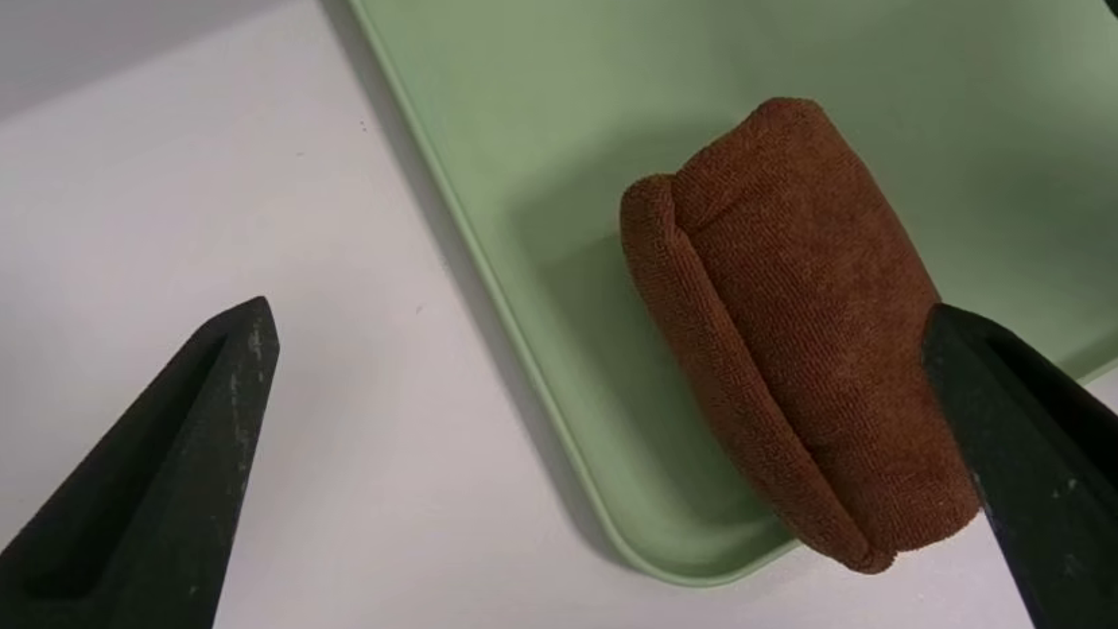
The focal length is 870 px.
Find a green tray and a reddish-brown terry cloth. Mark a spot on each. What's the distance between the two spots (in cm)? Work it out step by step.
Green tray: at (596, 6), depth ~ 29.1 cm
Reddish-brown terry cloth: at (776, 268), depth ~ 22.6 cm
Difference across the image ~ 10.4 cm
Depth difference = 29.1 - 22.6 = 6.5 cm
Straight-line distance = sqrt(difference across the image**2 + depth difference**2) = sqrt(10.4**2 + 6.5**2) = 12.3 cm
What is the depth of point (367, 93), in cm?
27.9
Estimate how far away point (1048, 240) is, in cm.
30.7
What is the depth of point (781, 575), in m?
0.28
